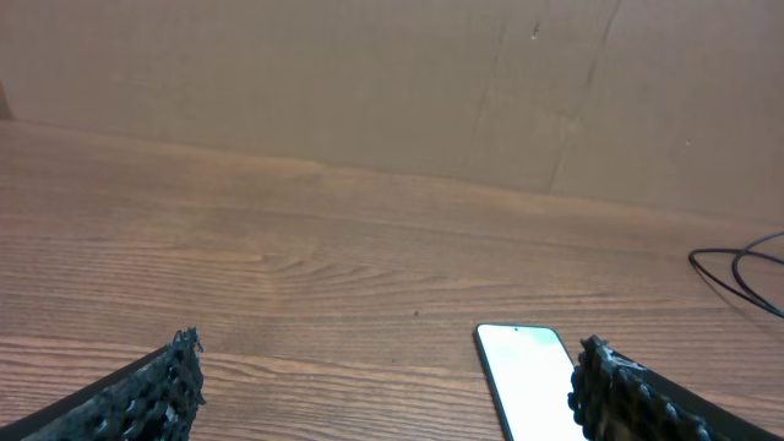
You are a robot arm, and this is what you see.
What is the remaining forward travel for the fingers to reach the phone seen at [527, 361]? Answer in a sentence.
For the fingertips to be even with the phone seen at [527, 361], the arm must advance 16.4 centimeters.
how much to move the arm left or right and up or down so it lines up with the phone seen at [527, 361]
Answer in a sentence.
The gripper is lined up with the phone seen at [527, 361] once it moves 10.7 centimeters right and 16.7 centimeters down.
